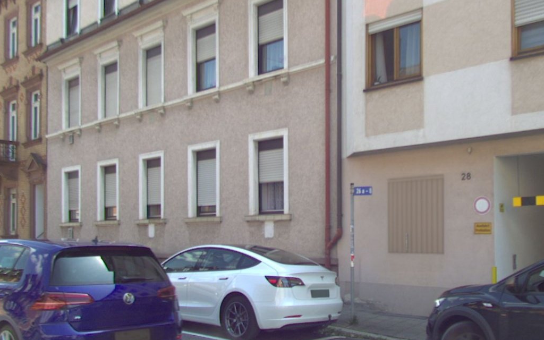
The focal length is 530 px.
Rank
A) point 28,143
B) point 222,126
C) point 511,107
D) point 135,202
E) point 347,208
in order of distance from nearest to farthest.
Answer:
1. point 511,107
2. point 347,208
3. point 222,126
4. point 135,202
5. point 28,143

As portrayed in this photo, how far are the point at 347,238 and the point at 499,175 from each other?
129 inches

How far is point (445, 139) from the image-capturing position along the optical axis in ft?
31.6

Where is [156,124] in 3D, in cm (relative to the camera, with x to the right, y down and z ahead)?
(-343, -131, 1601)

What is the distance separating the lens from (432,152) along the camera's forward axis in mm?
10095

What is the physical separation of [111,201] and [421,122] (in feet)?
37.6

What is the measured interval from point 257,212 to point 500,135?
19.7ft

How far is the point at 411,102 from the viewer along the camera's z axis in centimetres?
993

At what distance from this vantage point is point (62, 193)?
1949 centimetres

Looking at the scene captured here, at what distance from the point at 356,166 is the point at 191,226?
5.48 m

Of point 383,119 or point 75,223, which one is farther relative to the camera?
point 75,223

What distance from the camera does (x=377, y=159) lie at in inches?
427

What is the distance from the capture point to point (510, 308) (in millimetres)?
5228

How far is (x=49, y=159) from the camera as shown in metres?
20.4

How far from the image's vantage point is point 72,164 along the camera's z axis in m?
19.1

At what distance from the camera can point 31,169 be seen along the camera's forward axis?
69.4ft

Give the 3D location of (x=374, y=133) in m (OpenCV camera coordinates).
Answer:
(1.98, -0.68, 10.37)

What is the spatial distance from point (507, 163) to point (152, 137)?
1012 centimetres

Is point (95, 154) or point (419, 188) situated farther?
point (95, 154)

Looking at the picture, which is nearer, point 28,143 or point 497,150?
point 497,150

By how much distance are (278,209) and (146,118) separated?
583 centimetres

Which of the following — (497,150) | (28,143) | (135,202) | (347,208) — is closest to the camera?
(497,150)

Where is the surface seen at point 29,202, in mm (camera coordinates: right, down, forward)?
(-9749, 1275, 21384)
